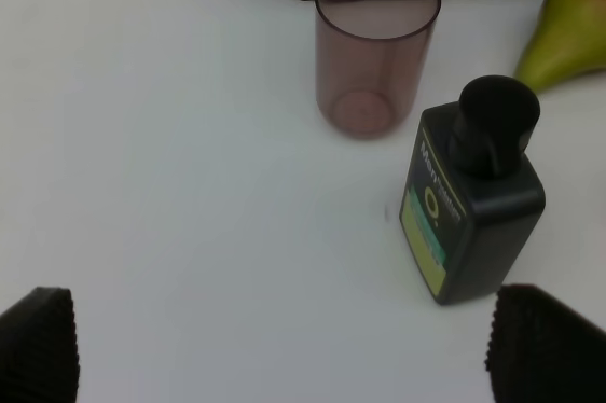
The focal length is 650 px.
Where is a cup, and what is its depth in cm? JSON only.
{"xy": [377, 46], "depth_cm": 33.7}
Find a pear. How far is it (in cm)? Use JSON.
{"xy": [567, 31], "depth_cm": 39.9}
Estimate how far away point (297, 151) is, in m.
0.410
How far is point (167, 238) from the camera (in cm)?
37.4
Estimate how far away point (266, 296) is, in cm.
35.5
